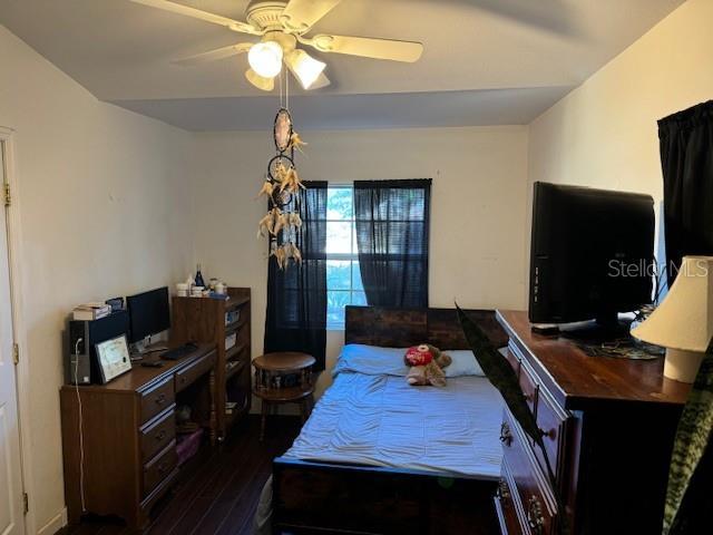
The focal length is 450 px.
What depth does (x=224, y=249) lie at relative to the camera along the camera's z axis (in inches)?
159

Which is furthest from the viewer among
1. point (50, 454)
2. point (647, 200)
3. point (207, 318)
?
point (207, 318)

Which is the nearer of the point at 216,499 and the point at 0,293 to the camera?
the point at 0,293

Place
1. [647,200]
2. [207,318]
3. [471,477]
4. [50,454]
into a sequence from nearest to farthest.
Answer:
[647,200], [471,477], [50,454], [207,318]

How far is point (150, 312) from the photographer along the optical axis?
316cm

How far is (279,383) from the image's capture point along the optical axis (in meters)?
3.56

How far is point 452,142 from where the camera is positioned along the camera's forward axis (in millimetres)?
3740

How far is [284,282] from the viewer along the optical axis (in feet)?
12.9

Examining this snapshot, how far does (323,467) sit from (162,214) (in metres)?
2.43

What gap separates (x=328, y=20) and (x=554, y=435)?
1.87 metres

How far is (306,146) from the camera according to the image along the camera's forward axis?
12.7 feet

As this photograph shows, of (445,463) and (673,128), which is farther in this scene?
(445,463)

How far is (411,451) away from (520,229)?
2.24m

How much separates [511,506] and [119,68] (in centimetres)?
276

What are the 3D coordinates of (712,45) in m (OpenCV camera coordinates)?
(1.13, -0.70, 1.43)

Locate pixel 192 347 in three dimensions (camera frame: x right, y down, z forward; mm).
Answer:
(-1187, 575, 3256)

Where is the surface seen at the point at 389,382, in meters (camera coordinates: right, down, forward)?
(0.24, 0.83, 3.23)

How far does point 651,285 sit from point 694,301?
549 mm

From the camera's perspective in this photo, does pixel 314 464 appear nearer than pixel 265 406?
Yes

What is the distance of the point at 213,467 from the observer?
315cm

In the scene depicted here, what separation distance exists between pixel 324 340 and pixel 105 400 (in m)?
1.85

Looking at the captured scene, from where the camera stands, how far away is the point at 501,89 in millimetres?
2514

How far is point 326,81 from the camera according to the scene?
6.95 feet
